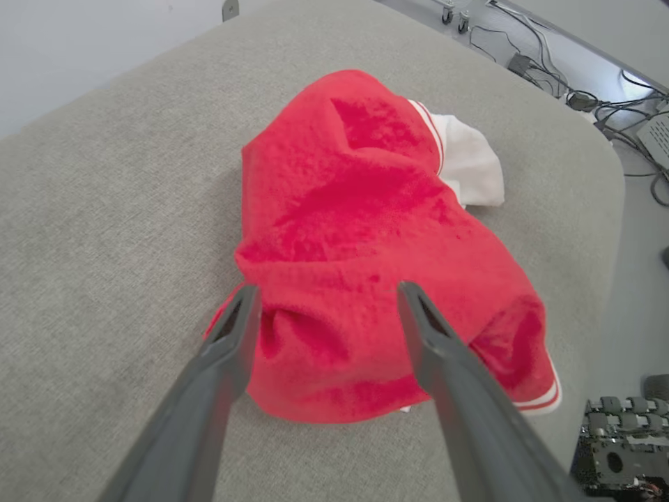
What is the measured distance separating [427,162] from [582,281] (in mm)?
209

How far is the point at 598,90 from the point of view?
1.214m

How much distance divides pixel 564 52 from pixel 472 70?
125.6cm

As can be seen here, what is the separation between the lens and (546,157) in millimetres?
376

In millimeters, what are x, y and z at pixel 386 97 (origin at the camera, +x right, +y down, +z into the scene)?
(32, -93, 205)

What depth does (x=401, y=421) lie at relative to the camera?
0.681 ft

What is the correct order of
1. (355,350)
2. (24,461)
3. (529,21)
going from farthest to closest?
1. (529,21)
2. (24,461)
3. (355,350)

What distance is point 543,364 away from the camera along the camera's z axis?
0.177 meters

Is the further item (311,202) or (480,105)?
(480,105)

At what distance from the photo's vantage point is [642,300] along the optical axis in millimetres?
755

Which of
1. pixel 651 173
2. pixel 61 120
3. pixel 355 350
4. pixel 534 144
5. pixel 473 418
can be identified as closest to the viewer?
pixel 473 418

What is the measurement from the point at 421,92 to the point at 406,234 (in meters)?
0.257

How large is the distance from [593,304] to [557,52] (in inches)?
56.10

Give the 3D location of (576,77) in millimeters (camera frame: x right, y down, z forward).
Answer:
(908, -652, 1240)

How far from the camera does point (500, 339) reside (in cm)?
17.2

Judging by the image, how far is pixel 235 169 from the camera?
26.1cm

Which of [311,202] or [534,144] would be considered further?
[534,144]

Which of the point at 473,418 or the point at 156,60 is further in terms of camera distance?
the point at 156,60

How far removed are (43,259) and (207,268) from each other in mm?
100

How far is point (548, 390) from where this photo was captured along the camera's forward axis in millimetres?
183

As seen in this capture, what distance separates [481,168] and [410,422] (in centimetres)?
20.6

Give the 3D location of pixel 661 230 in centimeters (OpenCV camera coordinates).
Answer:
(86.3, -5.4, 87.5)

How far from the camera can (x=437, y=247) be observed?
173 mm
